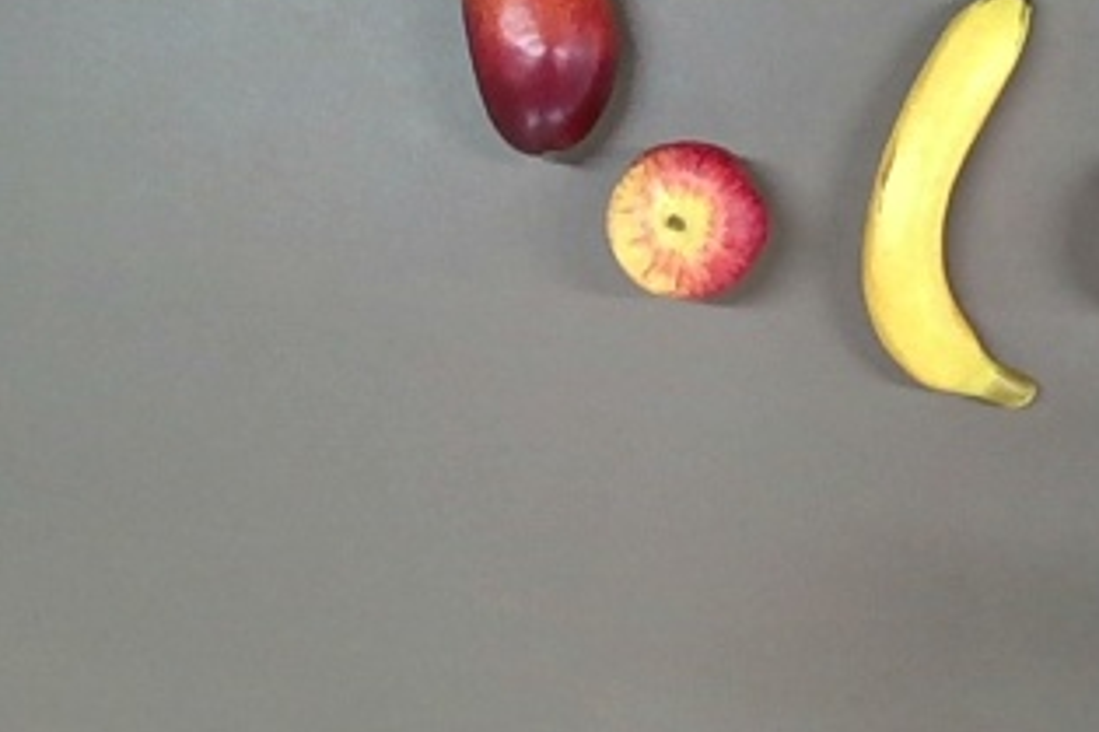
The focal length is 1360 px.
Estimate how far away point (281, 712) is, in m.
0.69
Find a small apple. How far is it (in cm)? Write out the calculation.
Location: (691, 218)
Endpoints: (631, 278), (743, 166)
Apparent size = sqrt((743 - 631)**2 + (278 - 166)**2) = 158 px
Physical size ~ 6.9 cm
Distance from the camera = focal length * physical size / apparent size = 1360 * 6.9 / 158 = 59.4 cm
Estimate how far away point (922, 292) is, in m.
0.61
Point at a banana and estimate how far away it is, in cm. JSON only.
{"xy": [960, 78], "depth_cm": 59.9}
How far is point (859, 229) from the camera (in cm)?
64.5
